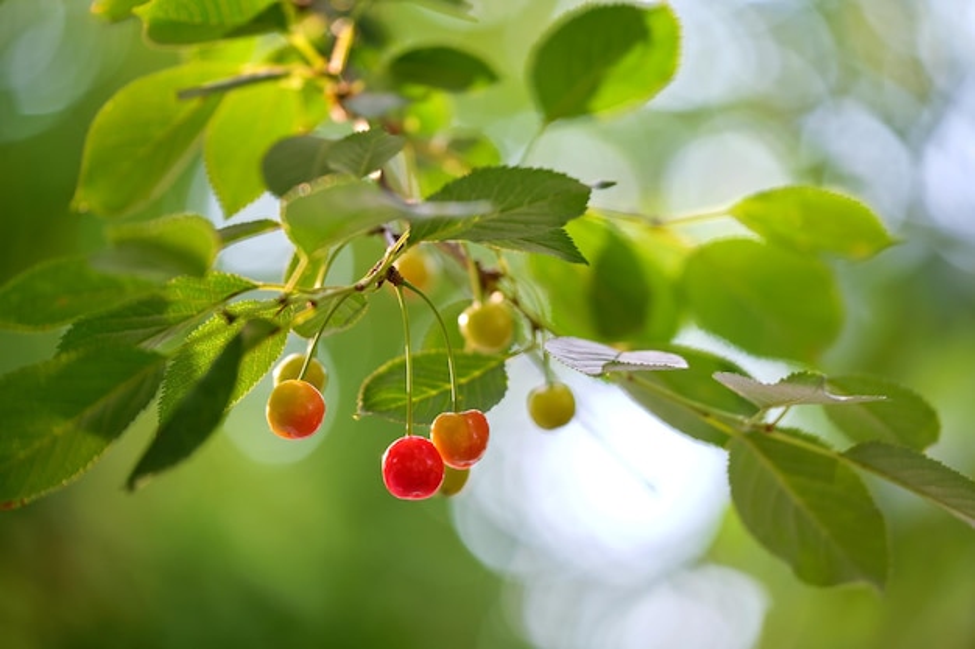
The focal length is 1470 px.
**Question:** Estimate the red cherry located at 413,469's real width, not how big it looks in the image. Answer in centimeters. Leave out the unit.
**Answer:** 1.7

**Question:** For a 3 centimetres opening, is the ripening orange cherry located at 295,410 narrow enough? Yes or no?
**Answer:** yes

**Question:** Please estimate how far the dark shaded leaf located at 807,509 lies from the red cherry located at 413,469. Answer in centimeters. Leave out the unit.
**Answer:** 12.4

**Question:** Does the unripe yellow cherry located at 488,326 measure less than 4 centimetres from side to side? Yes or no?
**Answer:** yes

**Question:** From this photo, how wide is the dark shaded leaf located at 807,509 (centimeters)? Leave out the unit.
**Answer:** 3.4

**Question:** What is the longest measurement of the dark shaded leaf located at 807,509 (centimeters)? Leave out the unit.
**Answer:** 6.1

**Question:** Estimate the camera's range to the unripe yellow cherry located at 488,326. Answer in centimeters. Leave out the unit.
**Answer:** 45.5

